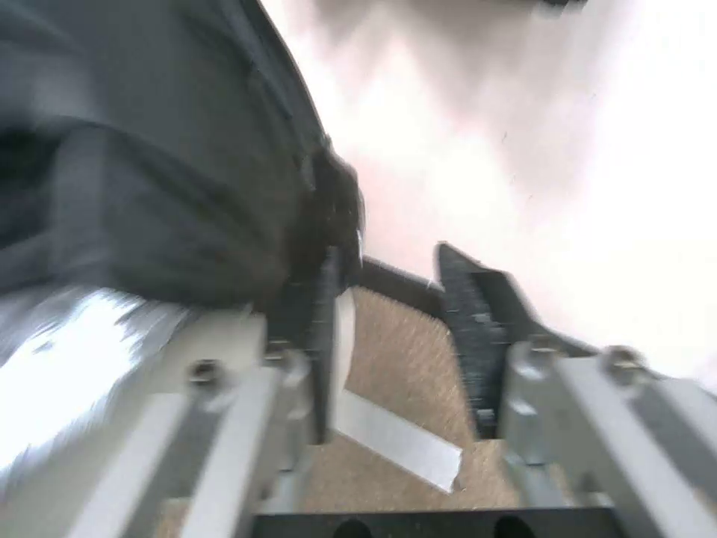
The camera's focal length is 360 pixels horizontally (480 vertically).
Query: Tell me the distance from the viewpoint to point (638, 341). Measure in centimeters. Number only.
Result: 47.6
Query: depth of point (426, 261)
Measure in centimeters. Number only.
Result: 57.9
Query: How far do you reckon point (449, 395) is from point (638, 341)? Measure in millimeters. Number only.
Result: 254
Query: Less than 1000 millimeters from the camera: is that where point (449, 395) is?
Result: yes
